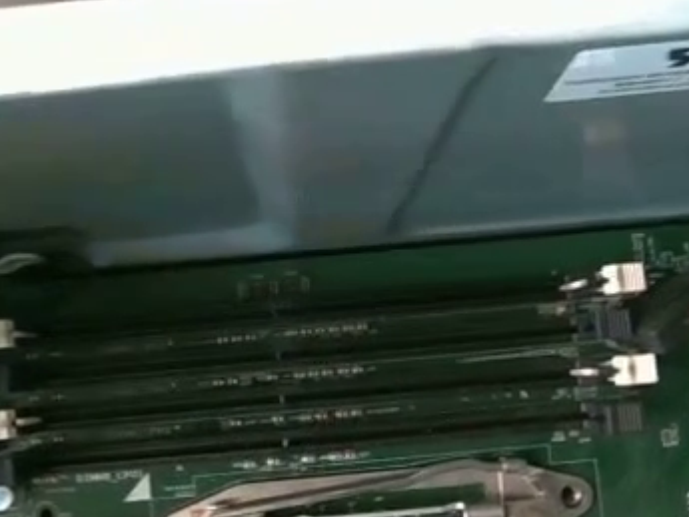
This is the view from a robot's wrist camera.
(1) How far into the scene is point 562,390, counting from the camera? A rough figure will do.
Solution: Maybe 19 cm.
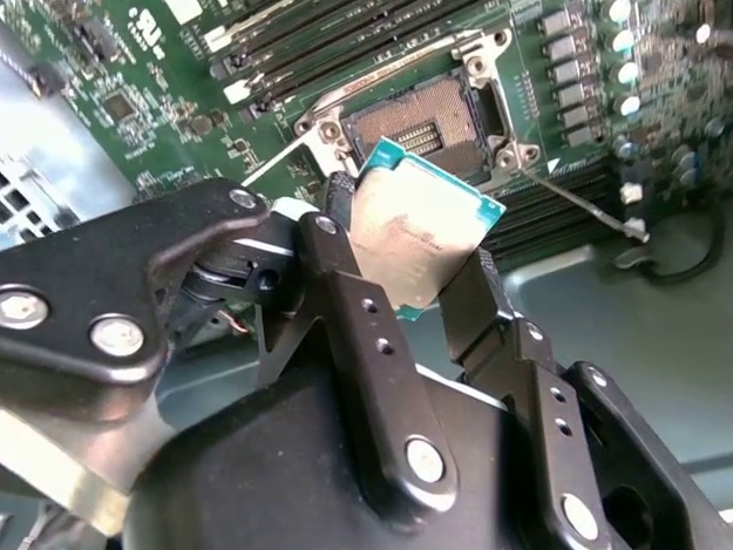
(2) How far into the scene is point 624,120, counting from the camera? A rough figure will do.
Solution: Maybe 21 cm.
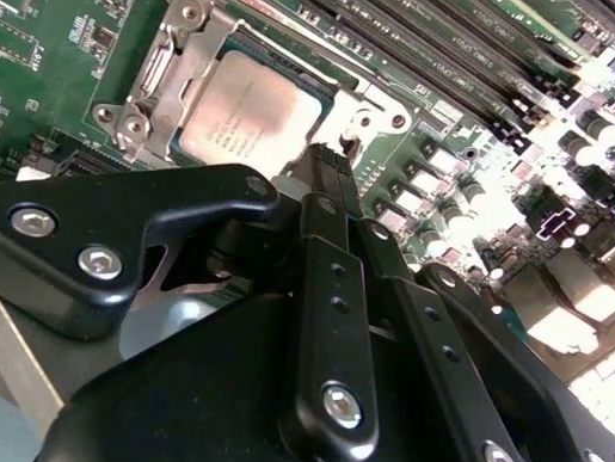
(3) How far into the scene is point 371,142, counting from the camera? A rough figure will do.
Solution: Maybe 18 cm.
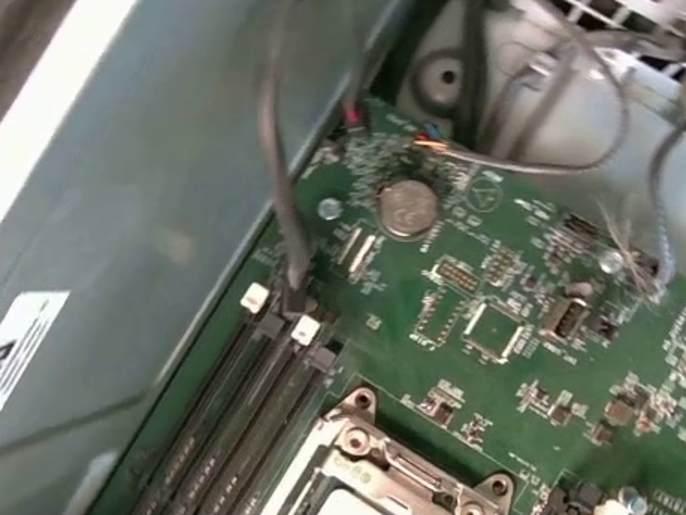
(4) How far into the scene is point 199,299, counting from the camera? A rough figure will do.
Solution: Maybe 20 cm.
